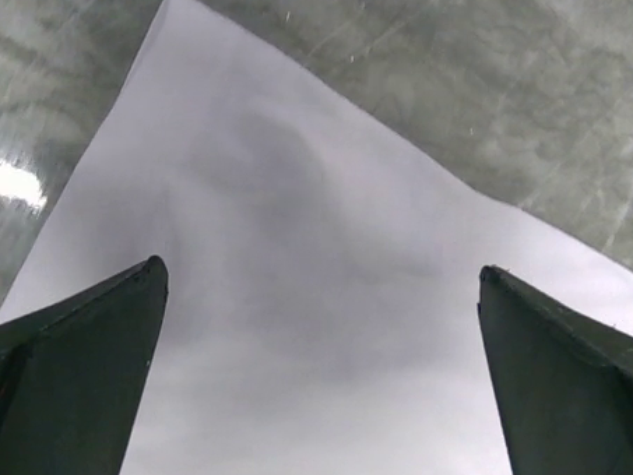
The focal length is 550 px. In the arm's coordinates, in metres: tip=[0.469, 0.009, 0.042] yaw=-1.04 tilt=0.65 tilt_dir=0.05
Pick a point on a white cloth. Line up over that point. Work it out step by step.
White cloth: at (320, 404)
Where the gripper would land: (298, 245)
Offset right in the picture ≈ 0.007 m
Offset up in the picture ≈ -0.063 m
Picture right, in the arm's axes = (cos(yaw), sin(yaw)) = (cos(-1.04), sin(-1.04)) = (0.506, -0.862)
Picture up, in the arm's axes = (-sin(yaw), cos(yaw)) = (0.862, 0.506)
Move = offset right × picture right + offset up × picture up = 0.007 × (0.506, -0.862) + (-0.063) × (0.862, 0.506) = (-0.051, -0.038) m
Target = tip + move = (0.469, 0.009) + (-0.051, -0.038) = (0.418, -0.029) m
Distance to move = √((-0.051)² + (-0.038)²) = 0.064 m
Already lined up (within 0.02 m)? 0.064 ≥ 0.02, so no
